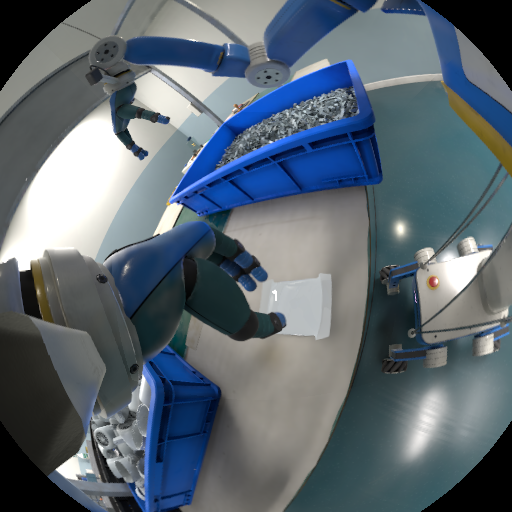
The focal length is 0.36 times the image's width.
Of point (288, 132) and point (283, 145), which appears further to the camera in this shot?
point (288, 132)

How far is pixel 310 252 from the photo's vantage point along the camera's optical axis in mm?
235

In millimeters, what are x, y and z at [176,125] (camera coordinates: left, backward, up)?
(1561, -2724, 2563)

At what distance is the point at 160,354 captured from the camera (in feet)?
0.944

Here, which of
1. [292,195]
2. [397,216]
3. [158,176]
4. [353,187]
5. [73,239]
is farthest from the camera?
[158,176]

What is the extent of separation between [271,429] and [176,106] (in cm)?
387.8

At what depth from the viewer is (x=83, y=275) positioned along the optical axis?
1.37 inches

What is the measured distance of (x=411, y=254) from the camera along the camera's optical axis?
2.276 ft

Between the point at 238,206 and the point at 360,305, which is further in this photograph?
the point at 238,206

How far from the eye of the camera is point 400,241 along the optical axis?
75.8 centimetres

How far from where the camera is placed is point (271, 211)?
1.063 feet

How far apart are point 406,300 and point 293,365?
808 mm

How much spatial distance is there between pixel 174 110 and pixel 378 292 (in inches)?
153.32

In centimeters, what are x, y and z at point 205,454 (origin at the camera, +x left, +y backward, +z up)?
(8.7, -17.1, -34.1)

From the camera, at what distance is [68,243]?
1.562m

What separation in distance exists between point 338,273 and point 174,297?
0.602ft

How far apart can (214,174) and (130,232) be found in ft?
8.943

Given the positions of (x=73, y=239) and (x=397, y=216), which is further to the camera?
(x=73, y=239)

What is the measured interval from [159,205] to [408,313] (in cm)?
327.7

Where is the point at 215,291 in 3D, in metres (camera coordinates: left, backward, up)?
(0.019, -0.084, -0.017)

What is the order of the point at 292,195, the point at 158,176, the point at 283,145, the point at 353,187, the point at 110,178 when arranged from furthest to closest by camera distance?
the point at 158,176 > the point at 110,178 > the point at 292,195 > the point at 353,187 > the point at 283,145

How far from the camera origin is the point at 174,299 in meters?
0.066

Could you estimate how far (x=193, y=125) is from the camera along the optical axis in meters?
2.709
